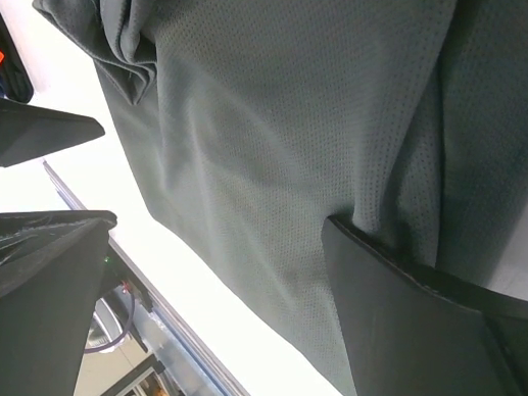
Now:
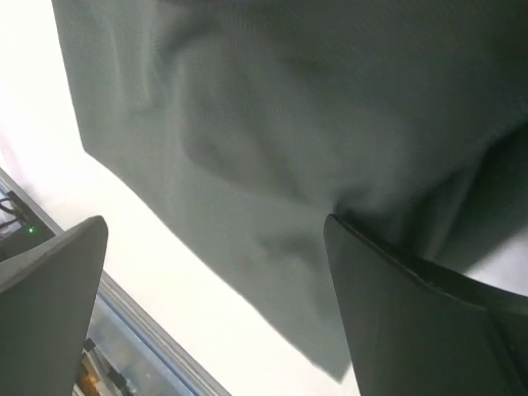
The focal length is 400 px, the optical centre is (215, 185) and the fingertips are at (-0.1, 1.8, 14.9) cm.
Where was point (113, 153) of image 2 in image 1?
[171, 216]
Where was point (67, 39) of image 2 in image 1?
[122, 127]
